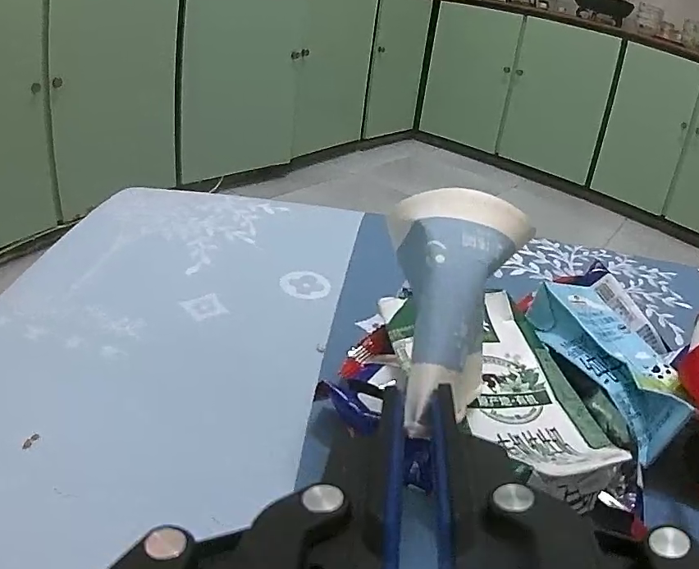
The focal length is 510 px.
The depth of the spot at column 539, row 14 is 1.9 m.
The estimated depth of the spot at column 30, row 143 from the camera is 1.2 m.
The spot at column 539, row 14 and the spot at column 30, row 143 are 2.0 m apart.
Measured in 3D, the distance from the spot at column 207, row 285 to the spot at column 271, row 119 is 1.6 m.
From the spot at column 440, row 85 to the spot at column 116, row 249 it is 2.3 m.
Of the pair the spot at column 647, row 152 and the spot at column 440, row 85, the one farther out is the spot at column 440, row 85.
